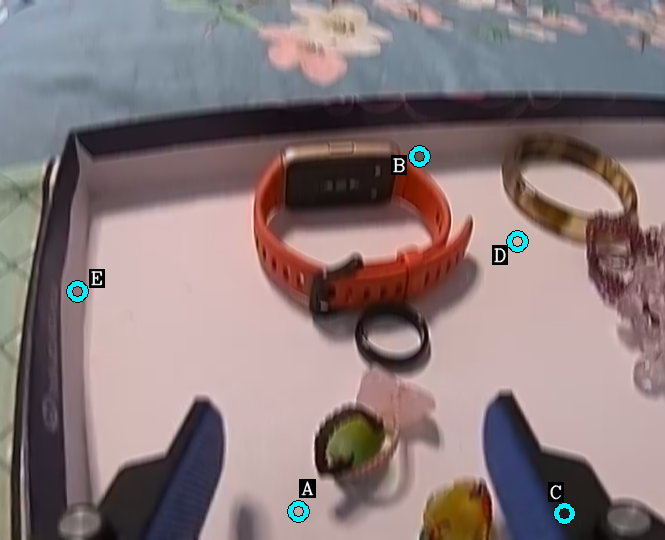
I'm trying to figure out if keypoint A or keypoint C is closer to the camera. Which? Keypoint C
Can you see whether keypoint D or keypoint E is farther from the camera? Keypoint D
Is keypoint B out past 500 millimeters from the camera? No
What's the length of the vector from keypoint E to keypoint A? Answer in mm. About 97 millimeters
